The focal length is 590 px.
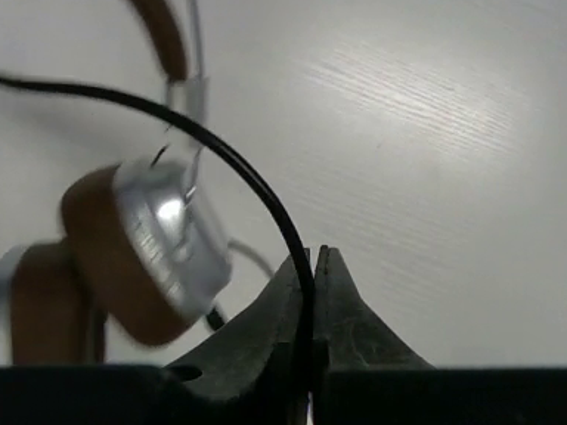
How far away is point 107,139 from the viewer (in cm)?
40.3

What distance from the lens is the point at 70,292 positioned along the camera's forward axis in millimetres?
225

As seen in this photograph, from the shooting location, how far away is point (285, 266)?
0.13m

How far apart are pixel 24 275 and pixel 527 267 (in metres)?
0.33

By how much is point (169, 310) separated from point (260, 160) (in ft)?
0.66

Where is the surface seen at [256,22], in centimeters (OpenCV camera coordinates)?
(-1.9, -13.3, 40.6)

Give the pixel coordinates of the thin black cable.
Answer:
[219,148]

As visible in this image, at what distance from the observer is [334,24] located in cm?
40.8

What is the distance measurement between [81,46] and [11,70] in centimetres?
4.8

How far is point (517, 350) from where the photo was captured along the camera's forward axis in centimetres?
41.6

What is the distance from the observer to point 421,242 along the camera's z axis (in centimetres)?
41.2

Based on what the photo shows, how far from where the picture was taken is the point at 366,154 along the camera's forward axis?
0.41 meters

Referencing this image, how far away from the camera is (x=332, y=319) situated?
0.313ft

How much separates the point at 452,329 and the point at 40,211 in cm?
29.5

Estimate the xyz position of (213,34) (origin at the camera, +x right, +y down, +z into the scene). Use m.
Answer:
(-0.048, -0.123, 0.405)
